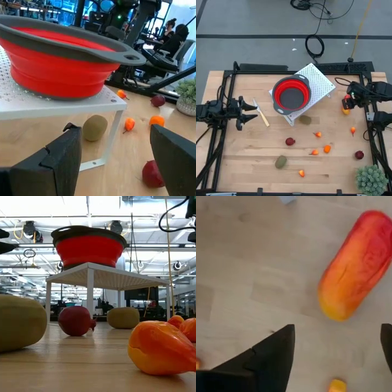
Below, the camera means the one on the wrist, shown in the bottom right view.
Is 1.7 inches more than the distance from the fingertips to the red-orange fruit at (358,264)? nope
